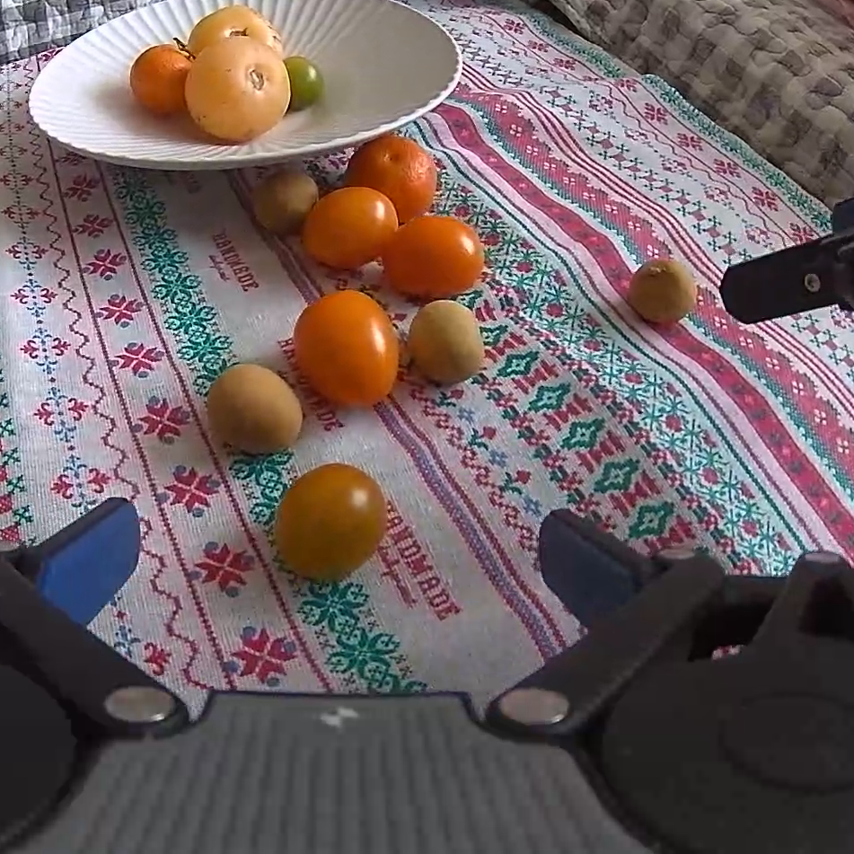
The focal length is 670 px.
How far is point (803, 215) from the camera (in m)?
0.288
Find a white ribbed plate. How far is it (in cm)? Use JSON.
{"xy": [384, 39], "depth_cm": 33.9}
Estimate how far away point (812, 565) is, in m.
0.076
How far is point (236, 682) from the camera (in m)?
0.153
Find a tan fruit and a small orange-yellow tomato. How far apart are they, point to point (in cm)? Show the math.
Tan fruit: pixel (285, 198), depth ≈ 26.2 cm
Small orange-yellow tomato: pixel (329, 519), depth ≈ 16.6 cm
Difference in the image plane ≈ 10.6 cm
Depth difference = 26.2 - 16.6 = 9.6 cm
Straight-line distance = √(difference in the image plane² + depth difference²) = √(10.6² + 9.6²) = 14.3 cm
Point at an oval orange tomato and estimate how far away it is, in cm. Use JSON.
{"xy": [346, 347], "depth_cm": 20.4}
